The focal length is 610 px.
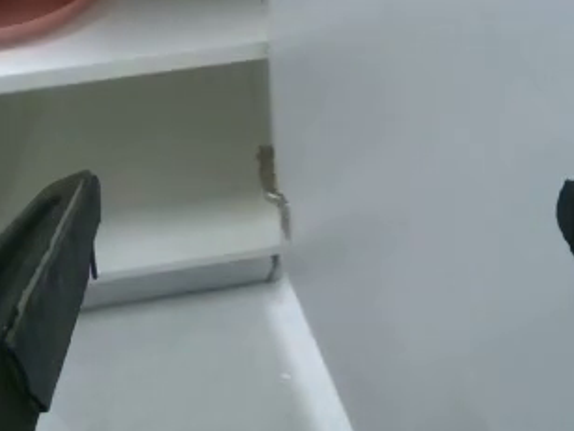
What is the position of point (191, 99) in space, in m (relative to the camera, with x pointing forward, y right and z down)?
(0.849, -0.134, -0.160)

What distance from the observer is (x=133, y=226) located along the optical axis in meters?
0.738

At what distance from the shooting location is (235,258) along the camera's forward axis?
0.723 meters

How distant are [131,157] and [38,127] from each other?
14.4cm

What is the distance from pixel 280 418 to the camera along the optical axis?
74.1 centimetres

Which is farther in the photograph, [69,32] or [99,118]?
[99,118]

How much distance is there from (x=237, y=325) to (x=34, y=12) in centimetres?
46.1

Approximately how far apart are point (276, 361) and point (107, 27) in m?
0.456

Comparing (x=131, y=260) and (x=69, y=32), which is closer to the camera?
(x=69, y=32)

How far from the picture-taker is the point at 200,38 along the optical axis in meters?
0.521

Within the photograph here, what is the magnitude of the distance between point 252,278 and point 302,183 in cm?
31.1

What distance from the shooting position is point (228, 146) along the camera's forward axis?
2.623 ft

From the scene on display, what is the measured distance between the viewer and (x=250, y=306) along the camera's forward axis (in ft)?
2.718

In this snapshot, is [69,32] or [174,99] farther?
[174,99]

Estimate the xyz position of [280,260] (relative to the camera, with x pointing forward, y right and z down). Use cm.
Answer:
(86.1, -1.0, 6.3)

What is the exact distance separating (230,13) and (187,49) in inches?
2.32

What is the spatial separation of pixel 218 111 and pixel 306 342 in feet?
1.084

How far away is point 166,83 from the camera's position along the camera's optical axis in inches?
33.96

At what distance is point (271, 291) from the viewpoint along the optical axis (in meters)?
0.843

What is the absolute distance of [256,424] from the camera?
735mm

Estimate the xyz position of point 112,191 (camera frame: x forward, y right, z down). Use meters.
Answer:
(0.765, -0.218, -0.030)
